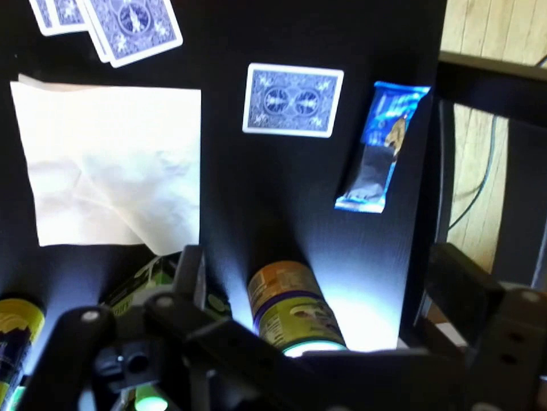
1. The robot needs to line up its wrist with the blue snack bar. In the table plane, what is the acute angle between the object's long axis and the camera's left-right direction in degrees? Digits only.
78
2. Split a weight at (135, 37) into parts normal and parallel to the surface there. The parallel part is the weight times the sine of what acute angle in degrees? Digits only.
8
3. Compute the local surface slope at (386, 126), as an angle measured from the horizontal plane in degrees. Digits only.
6
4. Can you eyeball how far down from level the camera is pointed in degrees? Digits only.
60
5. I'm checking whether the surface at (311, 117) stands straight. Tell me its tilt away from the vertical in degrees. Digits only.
90
